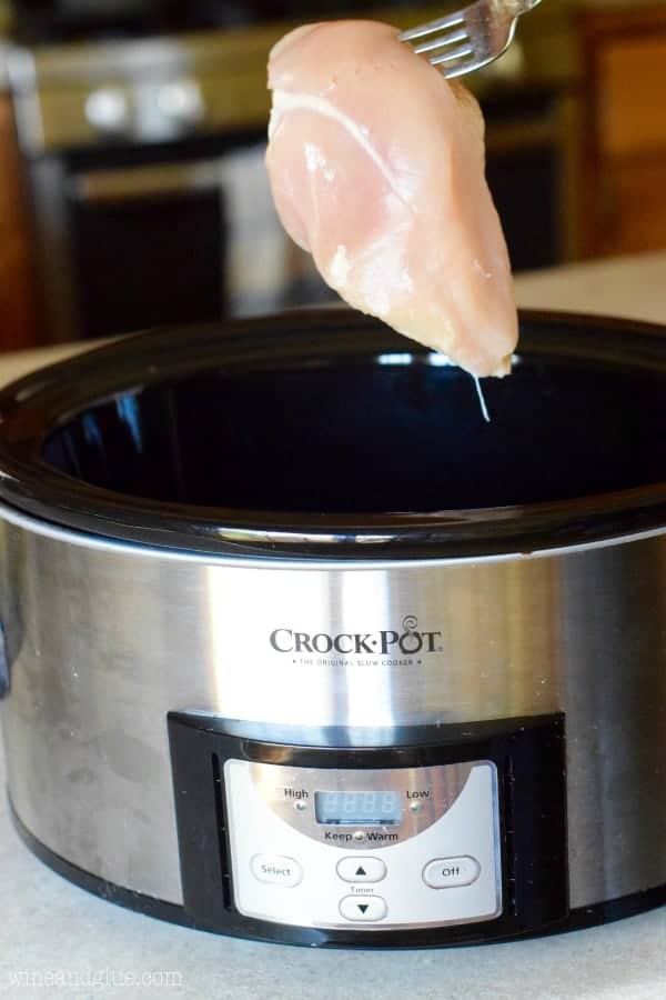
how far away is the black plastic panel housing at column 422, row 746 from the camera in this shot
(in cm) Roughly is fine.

97 cm

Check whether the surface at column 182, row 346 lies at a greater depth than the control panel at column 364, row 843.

yes

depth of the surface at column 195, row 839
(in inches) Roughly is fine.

40 in

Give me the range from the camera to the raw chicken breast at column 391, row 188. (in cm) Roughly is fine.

100 cm

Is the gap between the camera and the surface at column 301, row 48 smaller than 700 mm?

no

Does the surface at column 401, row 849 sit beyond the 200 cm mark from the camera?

no

